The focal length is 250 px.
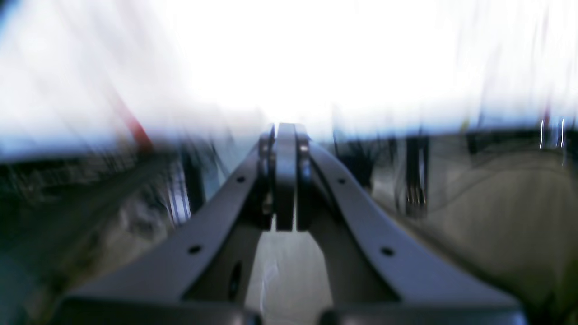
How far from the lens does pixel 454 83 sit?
0.608 ft

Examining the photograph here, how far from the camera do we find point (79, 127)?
13.9cm

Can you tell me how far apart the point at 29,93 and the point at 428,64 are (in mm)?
247

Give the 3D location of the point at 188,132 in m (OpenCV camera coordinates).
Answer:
(-0.061, -0.018, 0.151)

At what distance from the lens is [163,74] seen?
5.65 inches

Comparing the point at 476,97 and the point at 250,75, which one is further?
the point at 476,97

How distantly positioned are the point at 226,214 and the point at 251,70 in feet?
0.361

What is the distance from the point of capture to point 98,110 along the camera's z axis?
13.9 cm

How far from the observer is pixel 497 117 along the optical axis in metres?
0.199

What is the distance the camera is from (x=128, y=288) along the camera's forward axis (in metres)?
0.047

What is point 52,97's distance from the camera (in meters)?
0.133

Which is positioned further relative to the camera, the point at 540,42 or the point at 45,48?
the point at 540,42

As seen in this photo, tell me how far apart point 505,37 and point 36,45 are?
12.07 inches

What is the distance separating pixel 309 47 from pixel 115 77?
11.5 cm

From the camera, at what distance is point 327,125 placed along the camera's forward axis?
169 millimetres

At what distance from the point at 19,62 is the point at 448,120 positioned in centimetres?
27.2

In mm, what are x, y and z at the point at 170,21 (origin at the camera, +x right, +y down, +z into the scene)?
(-67, -80, 139)

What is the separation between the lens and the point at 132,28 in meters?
0.136

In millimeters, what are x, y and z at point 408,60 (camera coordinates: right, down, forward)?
(84, -72, 174)

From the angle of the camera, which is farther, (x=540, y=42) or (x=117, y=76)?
(x=540, y=42)
